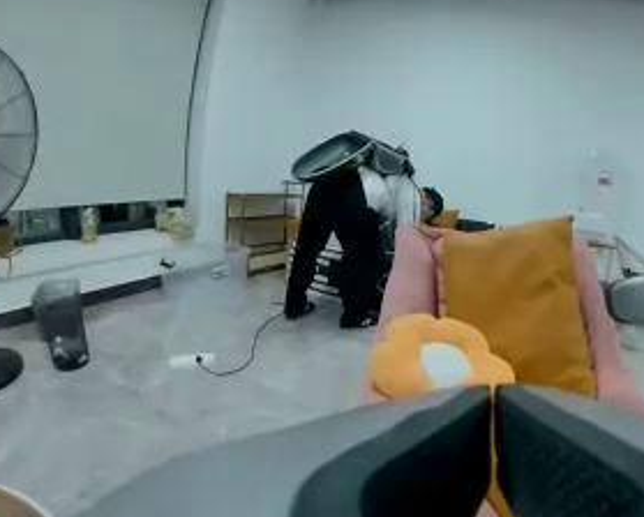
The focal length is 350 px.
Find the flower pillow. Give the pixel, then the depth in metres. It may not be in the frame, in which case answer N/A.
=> (435, 361), 0.71 m
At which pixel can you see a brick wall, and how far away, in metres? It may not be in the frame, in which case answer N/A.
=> N/A
